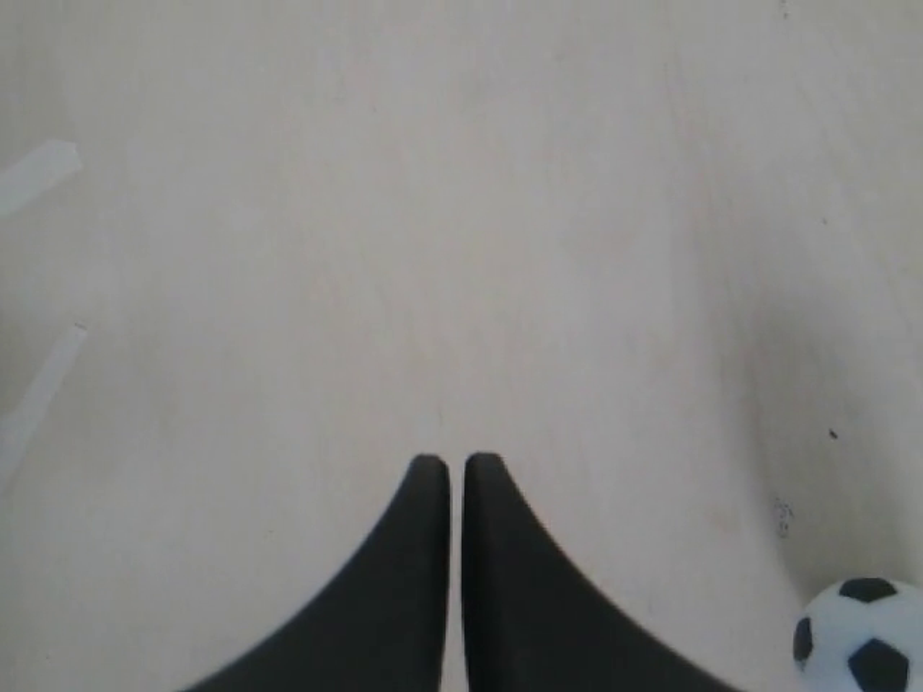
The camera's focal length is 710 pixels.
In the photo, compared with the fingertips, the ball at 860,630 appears lower.
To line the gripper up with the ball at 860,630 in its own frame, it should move 8.0 centimetres right and 3.6 centimetres down.
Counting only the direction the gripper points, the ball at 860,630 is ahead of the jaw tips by 0.8 centimetres.
